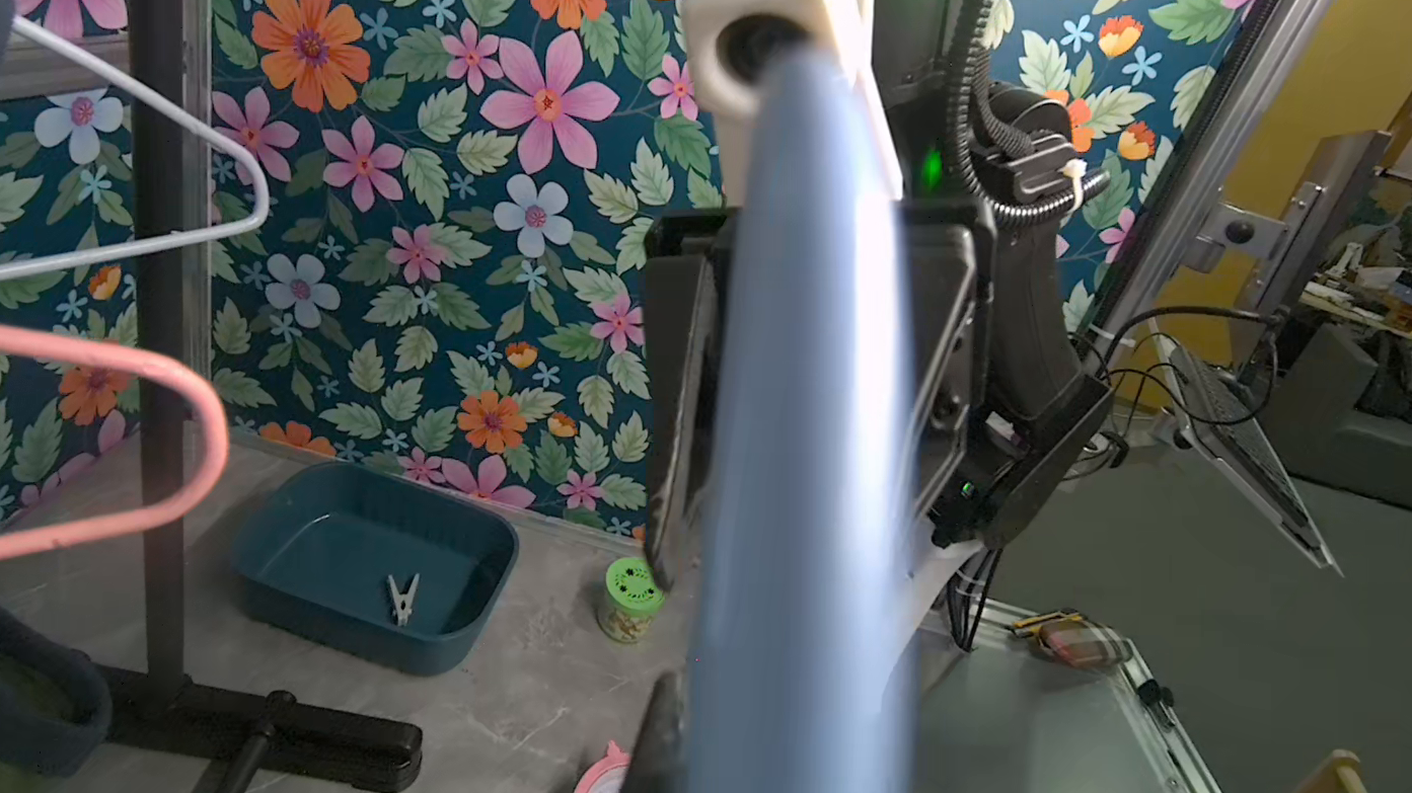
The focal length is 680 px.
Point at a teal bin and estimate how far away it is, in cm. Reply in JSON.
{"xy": [349, 524], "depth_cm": 75.3}
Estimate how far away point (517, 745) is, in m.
0.613
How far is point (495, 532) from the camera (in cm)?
75.3
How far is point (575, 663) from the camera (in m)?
0.701
